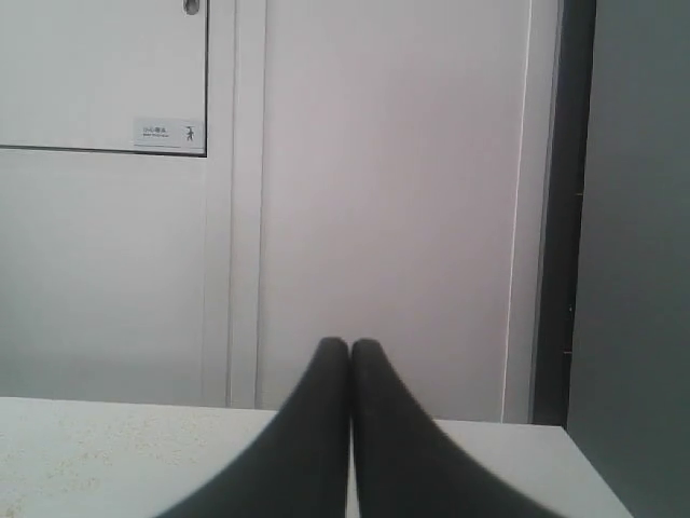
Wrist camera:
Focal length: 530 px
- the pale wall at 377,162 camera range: 106.5 cm.
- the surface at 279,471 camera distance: 6.8 cm.
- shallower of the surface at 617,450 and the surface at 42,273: The surface at 617,450.
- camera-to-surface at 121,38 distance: 107.8 cm.
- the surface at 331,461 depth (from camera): 7.0 cm.
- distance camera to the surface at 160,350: 109.0 cm.
